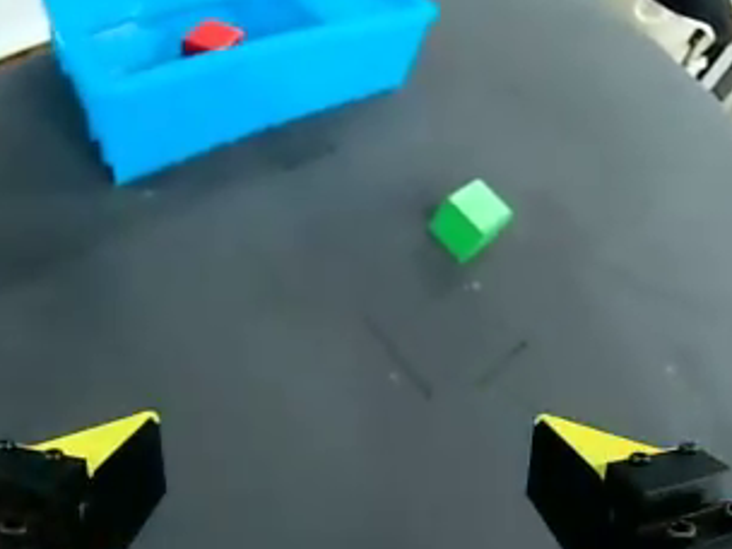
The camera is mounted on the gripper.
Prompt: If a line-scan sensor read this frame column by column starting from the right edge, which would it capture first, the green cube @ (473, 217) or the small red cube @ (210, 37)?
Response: The green cube

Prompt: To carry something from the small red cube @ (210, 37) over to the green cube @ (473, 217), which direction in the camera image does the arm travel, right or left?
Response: Right

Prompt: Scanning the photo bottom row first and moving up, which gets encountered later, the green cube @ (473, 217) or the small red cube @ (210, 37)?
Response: The small red cube

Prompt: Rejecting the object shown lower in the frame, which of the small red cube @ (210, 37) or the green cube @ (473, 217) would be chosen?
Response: The small red cube

